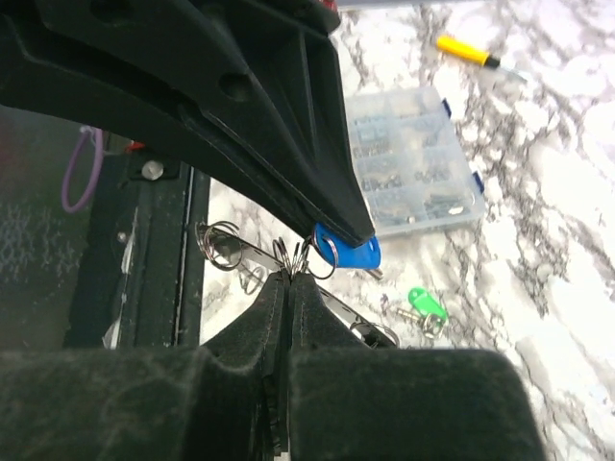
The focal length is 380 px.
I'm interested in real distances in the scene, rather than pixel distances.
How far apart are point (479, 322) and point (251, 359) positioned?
399 millimetres

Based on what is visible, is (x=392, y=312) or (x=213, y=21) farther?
(x=392, y=312)

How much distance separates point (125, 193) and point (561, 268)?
552 mm

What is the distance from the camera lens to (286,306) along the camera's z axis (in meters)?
0.109

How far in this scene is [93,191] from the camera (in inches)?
20.04

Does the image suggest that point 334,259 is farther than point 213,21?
Yes

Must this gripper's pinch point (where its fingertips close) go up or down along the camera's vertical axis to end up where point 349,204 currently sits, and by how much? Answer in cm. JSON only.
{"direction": "up", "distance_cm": 3.0}

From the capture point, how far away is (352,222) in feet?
0.459

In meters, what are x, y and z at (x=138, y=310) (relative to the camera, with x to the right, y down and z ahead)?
(-0.200, 0.090, 0.436)

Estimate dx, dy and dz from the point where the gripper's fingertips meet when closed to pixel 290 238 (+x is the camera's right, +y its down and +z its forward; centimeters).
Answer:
(-1.8, -1.3, 31.5)

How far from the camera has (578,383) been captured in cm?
37.6

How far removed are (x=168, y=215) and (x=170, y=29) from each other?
1.429ft

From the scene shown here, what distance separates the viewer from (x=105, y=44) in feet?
0.268

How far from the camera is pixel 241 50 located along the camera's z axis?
118 millimetres

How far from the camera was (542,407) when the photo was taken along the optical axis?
1.207 ft

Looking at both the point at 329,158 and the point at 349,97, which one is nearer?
the point at 329,158

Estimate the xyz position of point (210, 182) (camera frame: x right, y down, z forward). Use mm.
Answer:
(-134, -68, 506)

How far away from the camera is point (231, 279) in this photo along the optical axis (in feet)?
1.462

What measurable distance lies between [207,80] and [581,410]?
0.451 meters

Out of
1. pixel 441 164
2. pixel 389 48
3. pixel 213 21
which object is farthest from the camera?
pixel 389 48

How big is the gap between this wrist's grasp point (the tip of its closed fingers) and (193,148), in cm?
6.4

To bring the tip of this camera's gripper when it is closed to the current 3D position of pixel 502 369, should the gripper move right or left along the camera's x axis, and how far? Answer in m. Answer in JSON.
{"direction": "right", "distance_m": 0.022}

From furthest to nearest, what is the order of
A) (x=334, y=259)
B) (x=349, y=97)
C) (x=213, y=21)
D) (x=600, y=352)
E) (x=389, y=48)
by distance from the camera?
(x=389, y=48), (x=349, y=97), (x=600, y=352), (x=334, y=259), (x=213, y=21)

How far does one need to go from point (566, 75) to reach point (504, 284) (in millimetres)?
363

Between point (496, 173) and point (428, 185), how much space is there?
0.101 meters

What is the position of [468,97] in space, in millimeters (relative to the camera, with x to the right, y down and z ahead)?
(231, -199, 548)

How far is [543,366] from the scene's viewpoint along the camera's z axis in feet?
1.260
